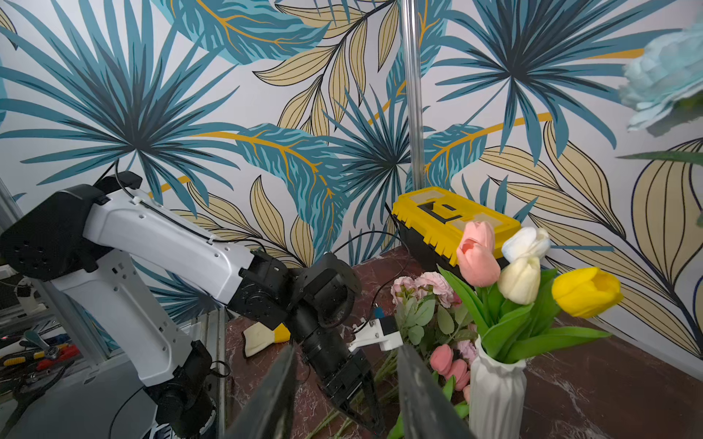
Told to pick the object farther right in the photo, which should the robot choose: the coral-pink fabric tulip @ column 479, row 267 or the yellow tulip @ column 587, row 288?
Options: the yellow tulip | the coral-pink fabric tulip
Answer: the yellow tulip
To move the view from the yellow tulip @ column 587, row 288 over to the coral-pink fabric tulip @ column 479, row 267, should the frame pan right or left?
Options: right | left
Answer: left
